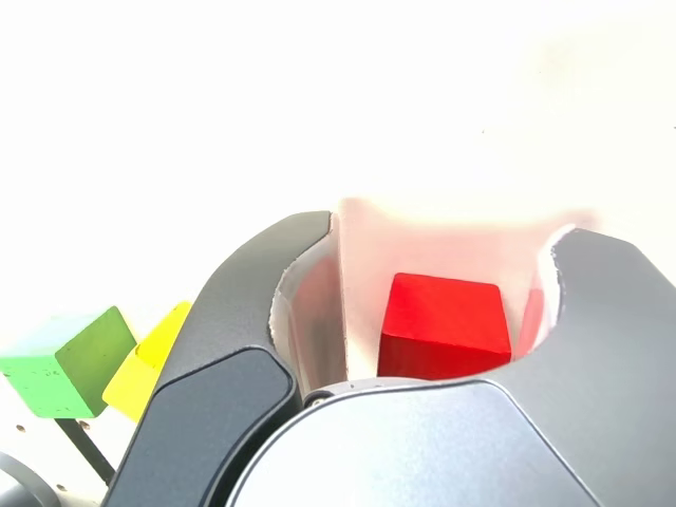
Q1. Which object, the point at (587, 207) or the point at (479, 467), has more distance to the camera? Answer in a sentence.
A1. Comparing the point at (479, 467) and the point at (587, 207), the more distant object is the point at (587, 207).

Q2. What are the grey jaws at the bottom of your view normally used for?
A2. Gripping and holding objects

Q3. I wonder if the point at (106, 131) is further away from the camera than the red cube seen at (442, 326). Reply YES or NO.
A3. YES

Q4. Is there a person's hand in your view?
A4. No, none is visible

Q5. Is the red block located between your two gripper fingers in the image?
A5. Yes, it is

